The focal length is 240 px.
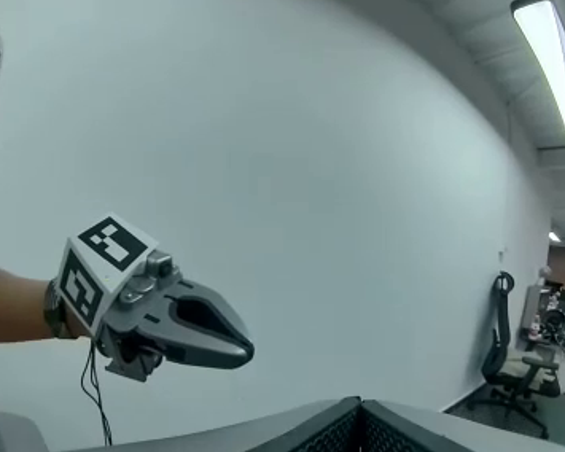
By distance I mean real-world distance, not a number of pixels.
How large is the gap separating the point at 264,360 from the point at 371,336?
1.471ft

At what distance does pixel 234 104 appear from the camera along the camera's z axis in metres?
0.710

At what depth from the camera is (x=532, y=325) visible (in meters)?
1.073

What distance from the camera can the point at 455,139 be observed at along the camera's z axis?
1056 mm

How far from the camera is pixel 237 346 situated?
212 mm

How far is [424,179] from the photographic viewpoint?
964 millimetres

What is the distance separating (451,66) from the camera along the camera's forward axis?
41.72 inches

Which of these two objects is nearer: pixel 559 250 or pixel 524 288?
pixel 524 288

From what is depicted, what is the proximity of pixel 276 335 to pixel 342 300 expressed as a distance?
0.884 feet

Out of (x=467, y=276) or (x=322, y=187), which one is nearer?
(x=322, y=187)

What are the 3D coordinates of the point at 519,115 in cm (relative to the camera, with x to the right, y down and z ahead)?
(188.6, -110.9, 139.5)

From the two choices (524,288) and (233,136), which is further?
(524,288)

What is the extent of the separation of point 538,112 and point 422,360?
221.8cm

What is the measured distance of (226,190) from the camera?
2.300ft

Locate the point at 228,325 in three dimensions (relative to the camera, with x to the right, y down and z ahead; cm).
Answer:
(-5.7, 9.5, 23.2)

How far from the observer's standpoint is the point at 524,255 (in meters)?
1.479

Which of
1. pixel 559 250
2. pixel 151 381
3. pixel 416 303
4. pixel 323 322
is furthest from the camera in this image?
pixel 559 250

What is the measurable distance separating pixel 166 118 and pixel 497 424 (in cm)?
243.9

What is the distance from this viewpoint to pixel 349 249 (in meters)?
0.827

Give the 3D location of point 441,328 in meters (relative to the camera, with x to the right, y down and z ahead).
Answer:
(0.852, 0.546, 1.027)

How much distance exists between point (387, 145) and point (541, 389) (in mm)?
1709

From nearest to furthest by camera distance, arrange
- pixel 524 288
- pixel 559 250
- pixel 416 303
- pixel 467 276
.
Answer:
pixel 416 303 < pixel 467 276 < pixel 524 288 < pixel 559 250

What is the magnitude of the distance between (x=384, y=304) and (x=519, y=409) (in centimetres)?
153.1
